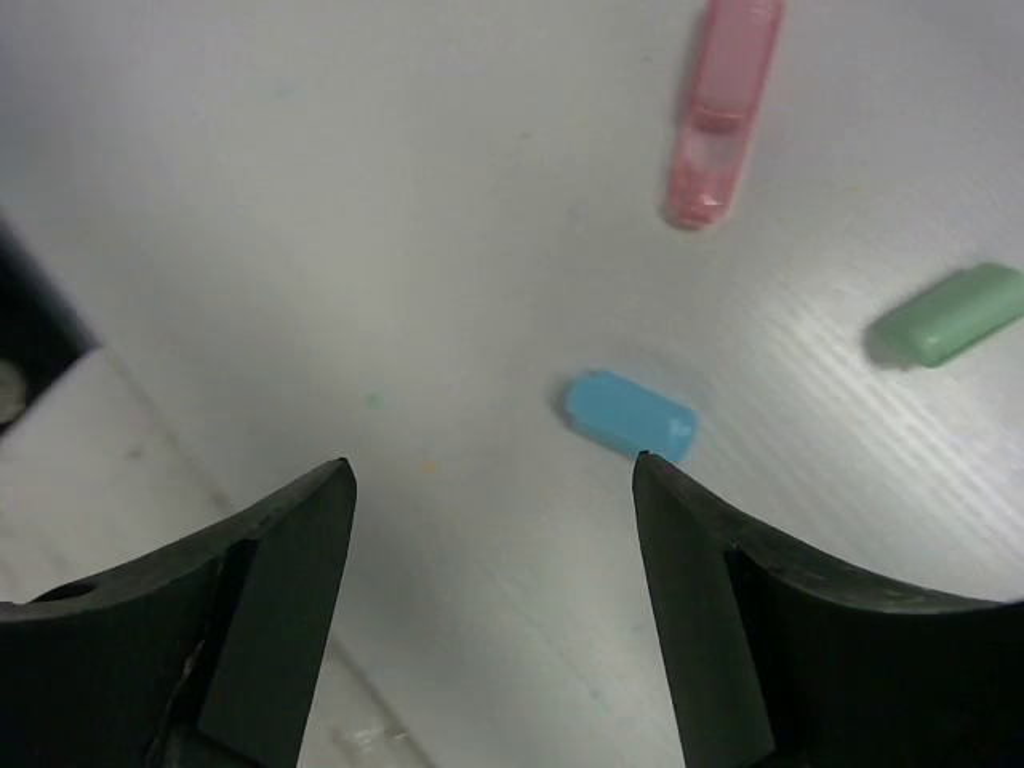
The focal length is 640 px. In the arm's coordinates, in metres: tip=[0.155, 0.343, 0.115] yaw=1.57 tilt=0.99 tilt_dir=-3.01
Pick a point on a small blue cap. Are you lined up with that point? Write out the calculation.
Small blue cap: at (629, 415)
Spot straight below the gripper: (549, 464)
Offset right in the picture ≈ 0.031 m
Offset up in the picture ≈ 0.017 m
Picture right, in the arm's axes = (cos(yaw), sin(yaw)) = (cos(1.57), sin(1.57)) = (0.001, 1.000)
Picture up, in the arm's axes = (-sin(yaw), cos(yaw)) = (-1.000, 0.001)
Move = offset right × picture right + offset up × picture up = 0.031 × (0.001, 1.000) + 0.017 × (-1.000, 0.001) = (-0.017, 0.031) m
New position = tip + move = (0.155, 0.343) + (-0.017, 0.031) = (0.138, 0.374) m
Distance to move = √((-0.017)² + 0.031²) = 0.035 m
Lined up (within 0.02 m)? 0.035 ≥ 0.02, so no
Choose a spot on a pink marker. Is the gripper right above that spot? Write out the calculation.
Pink marker: at (724, 112)
Spot straight below the gripper: (549, 464)
Offset right in the picture ≈ 0.068 m
Offset up in the picture ≈ 0.126 m
Picture right, in the arm's axes = (cos(yaw), sin(yaw)) = (cos(1.57), sin(1.57)) = (0.001, 1.000)
Picture up, in the arm's axes = (-sin(yaw), cos(yaw)) = (-1.000, 0.001)
Move = offset right × picture right + offset up × picture up = 0.068 × (0.001, 1.000) + 0.126 × (-1.000, 0.001) = (-0.126, 0.068) m
New position = tip + move = (0.155, 0.343) + (-0.126, 0.068) = (0.029, 0.411) m
Distance to move = √((-0.126)² + 0.068²) = 0.143 m
Lined up (within 0.02 m)? 0.143 ≥ 0.02, so no
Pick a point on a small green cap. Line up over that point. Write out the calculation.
Small green cap: at (948, 314)
Spot straight below the gripper: (549, 464)
Offset right in the picture ≈ 0.135 m
Offset up in the picture ≈ 0.047 m
Picture right, in the arm's axes = (cos(yaw), sin(yaw)) = (cos(1.57), sin(1.57)) = (0.001, 1.000)
Picture up, in the arm's axes = (-sin(yaw), cos(yaw)) = (-1.000, 0.001)
Move = offset right × picture right + offset up × picture up = 0.135 × (0.001, 1.000) + 0.047 × (-1.000, 0.001) = (-0.047, 0.135) m
New position = tip + move = (0.155, 0.343) + (-0.047, 0.135) = (0.108, 0.478) m
Distance to move = √((-0.047)² + 0.135²) = 0.143 m
Lined up already (within 0.02 m)? 0.143 ≥ 0.02, so no
